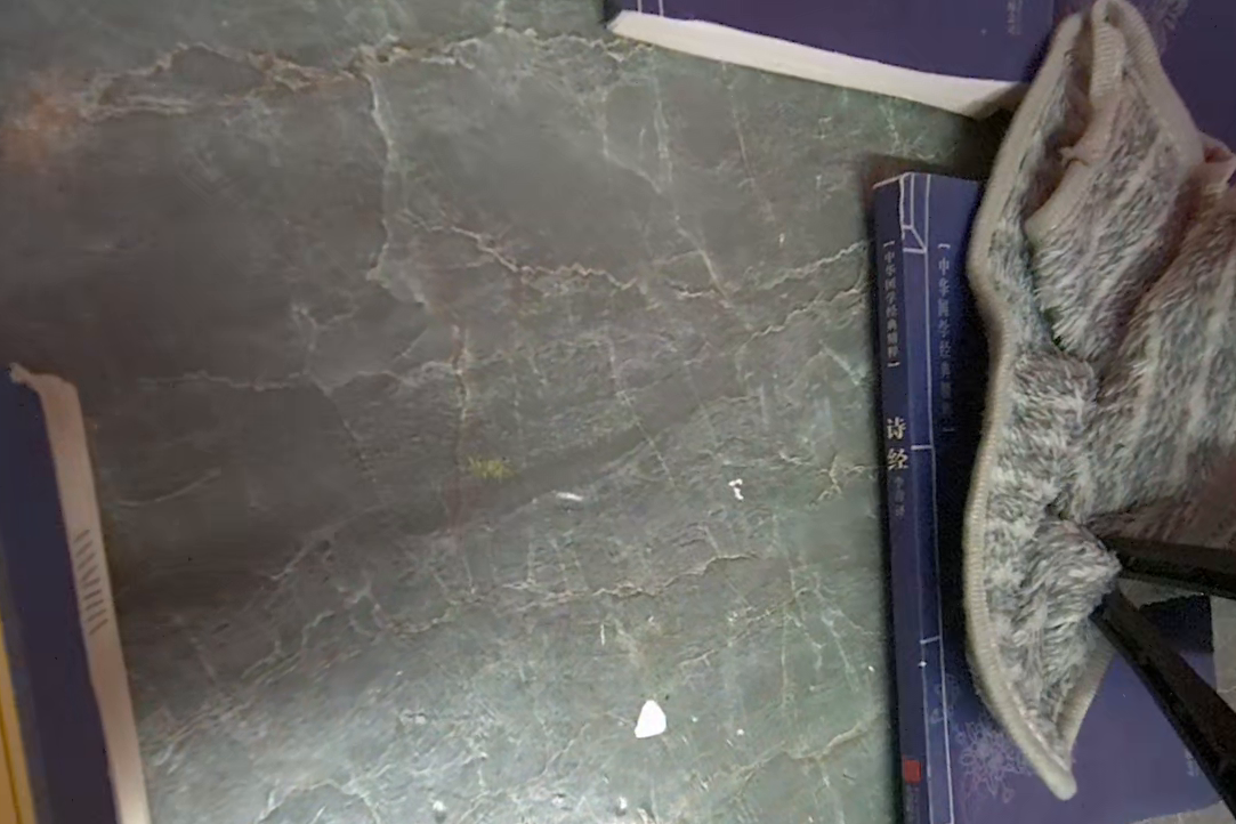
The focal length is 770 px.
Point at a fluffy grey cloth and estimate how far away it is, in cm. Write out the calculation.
Location: (1145, 269)
Endpoints: (1016, 740), (1191, 119)
Size in the image = √((1191 - 1016)² + (740 - 119)²) = 645 px
Real size ≈ 17.2 cm
Distance from the camera = focal length × real size / size in the image = 770 × 17.2 / 645 = 20.5 cm
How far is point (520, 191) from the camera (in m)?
0.173
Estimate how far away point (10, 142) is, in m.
0.135
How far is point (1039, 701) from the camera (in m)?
0.210
